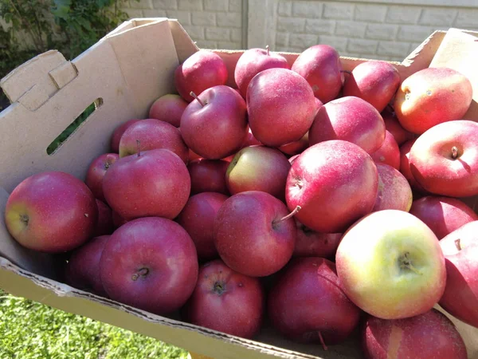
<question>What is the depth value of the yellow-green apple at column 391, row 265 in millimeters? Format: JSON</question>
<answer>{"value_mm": 317}</answer>
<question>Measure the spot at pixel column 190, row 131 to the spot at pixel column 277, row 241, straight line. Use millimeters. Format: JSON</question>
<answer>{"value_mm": 142}</answer>
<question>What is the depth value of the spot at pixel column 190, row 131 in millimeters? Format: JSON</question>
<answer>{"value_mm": 438}</answer>
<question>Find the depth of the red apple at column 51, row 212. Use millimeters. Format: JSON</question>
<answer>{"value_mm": 377}</answer>
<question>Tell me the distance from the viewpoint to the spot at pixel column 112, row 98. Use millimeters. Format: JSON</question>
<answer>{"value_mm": 517}</answer>
